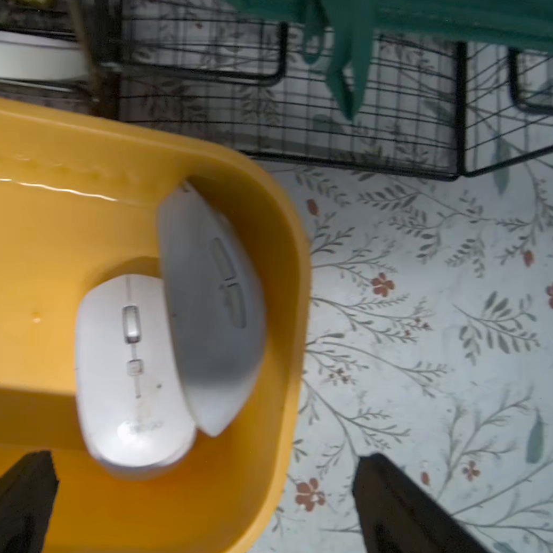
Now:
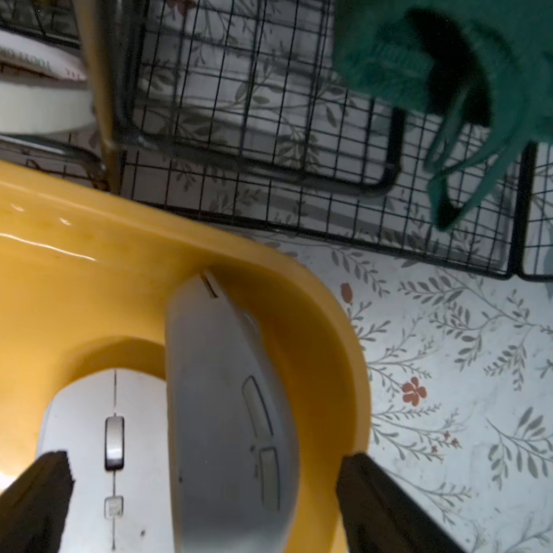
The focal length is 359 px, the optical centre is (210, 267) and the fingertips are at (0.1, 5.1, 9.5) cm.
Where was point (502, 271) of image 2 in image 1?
[450, 174]
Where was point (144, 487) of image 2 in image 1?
[156, 353]
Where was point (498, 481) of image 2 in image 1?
[471, 358]
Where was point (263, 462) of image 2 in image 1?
[230, 294]
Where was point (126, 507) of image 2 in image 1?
[144, 368]
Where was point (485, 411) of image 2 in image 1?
[451, 297]
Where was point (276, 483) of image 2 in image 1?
[241, 308]
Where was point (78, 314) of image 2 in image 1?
[96, 241]
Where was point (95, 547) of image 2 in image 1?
[124, 397]
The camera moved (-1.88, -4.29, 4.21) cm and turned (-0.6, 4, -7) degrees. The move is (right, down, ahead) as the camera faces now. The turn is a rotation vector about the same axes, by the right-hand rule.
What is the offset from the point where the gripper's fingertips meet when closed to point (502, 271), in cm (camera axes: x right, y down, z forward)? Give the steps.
Match in image 1: (450, 174)
Lens distortion: small
Without the rotation = (450, 174) rotated by (0.6, -4, 7) degrees = (425, 201)
Disparity in x = 425 - 502 = -77 px
Pixels from centre = 425 - 210 = 215 px
Depth = (focal length · move right - pixels from centre · move ahead) / disparity = (359 · (-1.88) - 215 · 4.21) / (-77) = (-674.92 - 905.15) / (-77) = -1580.07 / (-77) = 20.5 cm
Right of the camera = (x - centre x) · depth / focal length = (502 - 210) · 20.5 / 359 = 16.7 cm
Down from the camera = (y - centre y) · depth / focal length = (271 - 267) · 20.5 / 359 = 0.2 cm
Offset = (right, down, depth) - fingertips = (16.7, 0.2, 20.5) - (0.1, 5.1, 9.5) = (16.6, -4.9, 11.0) cm
Between the fingers? no
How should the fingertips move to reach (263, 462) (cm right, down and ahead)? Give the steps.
Match in image 1: (230, 294)
Lens distortion: small
Without the rotation = (230, 294) rotated by (0.6, -4, 7) degrees = (202, 291)
Disparity in y = 291 - 462 = -171 px
Pixels from centre = 291 - 267 = 24 px
Depth = (focal length · move down - pixels from centre · move ahead) / disparity = (359 · (-4.29) - 24 · 4.21) / (-171) = (-1540.11 - 101.04) / (-171) = -1641.15 / (-171) = 9.6 cm
Right of the camera ≈ 1.4 cm
Down from the camera ≈ 4.9 cm
Offset = (right, down, depth) - fingertips = (1.4, 4.9, 9.6) - (0.1, 5.1, 9.5) = (1.3, -0.2, 0.1) cm
Between the fingers? yes
